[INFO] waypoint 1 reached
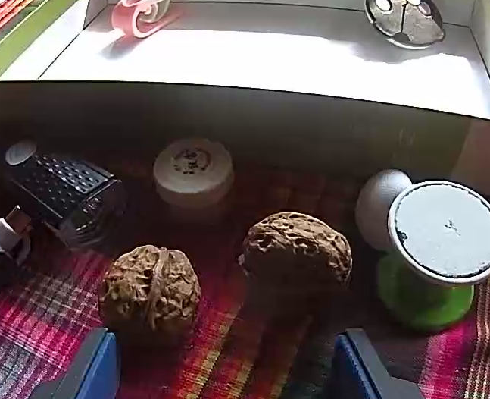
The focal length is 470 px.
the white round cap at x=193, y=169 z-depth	15cm
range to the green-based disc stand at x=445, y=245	11cm
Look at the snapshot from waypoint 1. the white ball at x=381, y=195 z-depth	14cm
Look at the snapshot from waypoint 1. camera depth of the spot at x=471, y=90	21cm
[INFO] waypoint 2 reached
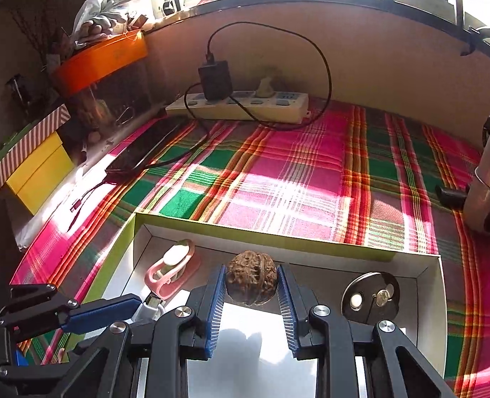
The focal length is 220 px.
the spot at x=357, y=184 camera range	21cm
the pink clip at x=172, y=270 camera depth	15cm
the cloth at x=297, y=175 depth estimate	23cm
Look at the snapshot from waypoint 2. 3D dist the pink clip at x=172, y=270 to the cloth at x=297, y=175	15cm
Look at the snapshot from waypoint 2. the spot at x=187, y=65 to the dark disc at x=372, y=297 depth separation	32cm
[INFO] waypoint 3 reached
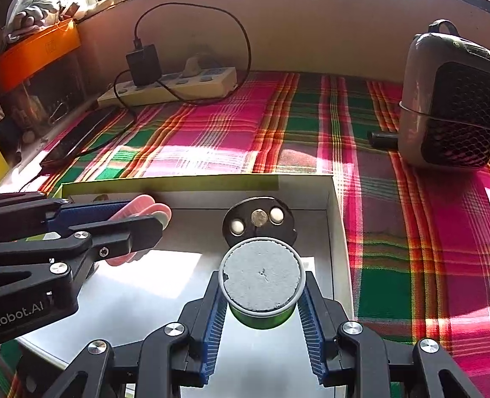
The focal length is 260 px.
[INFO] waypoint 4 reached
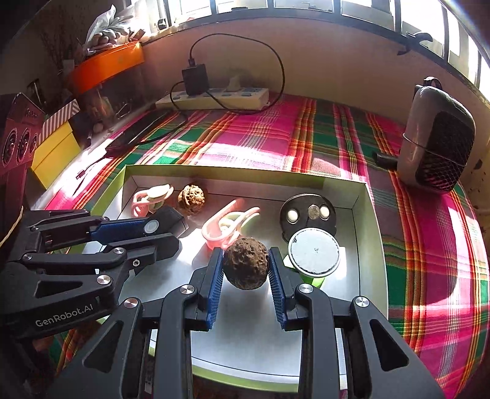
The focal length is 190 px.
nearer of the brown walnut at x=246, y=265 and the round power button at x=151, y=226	the brown walnut
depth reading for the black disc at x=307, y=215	13cm
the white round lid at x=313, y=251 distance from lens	10cm
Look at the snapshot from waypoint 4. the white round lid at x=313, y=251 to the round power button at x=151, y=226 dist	12cm
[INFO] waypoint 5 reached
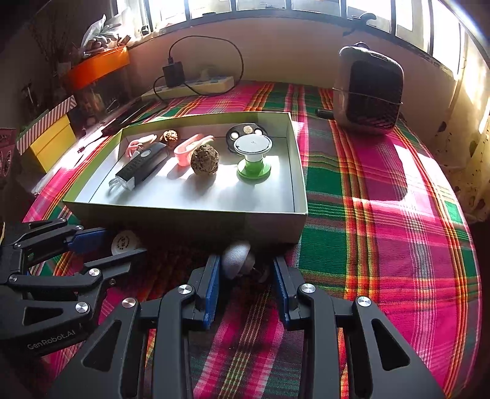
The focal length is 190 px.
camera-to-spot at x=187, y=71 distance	45cm
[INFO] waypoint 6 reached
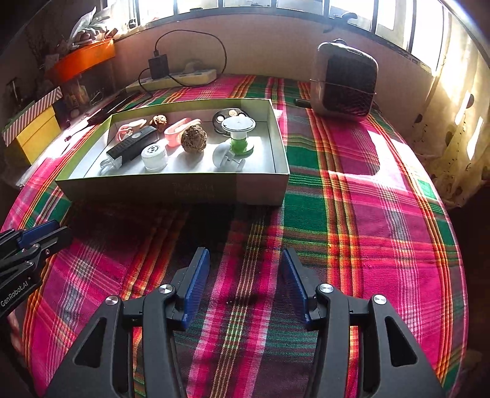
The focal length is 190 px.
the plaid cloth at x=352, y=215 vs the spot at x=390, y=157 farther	the spot at x=390, y=157
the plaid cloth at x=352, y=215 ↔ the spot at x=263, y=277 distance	10cm
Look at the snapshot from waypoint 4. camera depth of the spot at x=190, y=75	32cm
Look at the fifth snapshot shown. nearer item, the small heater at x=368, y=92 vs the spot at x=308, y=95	the small heater at x=368, y=92
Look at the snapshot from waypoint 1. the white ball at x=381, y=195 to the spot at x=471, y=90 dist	11cm
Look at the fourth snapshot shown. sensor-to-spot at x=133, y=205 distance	16cm
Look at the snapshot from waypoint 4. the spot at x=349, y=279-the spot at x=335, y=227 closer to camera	the spot at x=349, y=279
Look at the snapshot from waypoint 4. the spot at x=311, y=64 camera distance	30cm
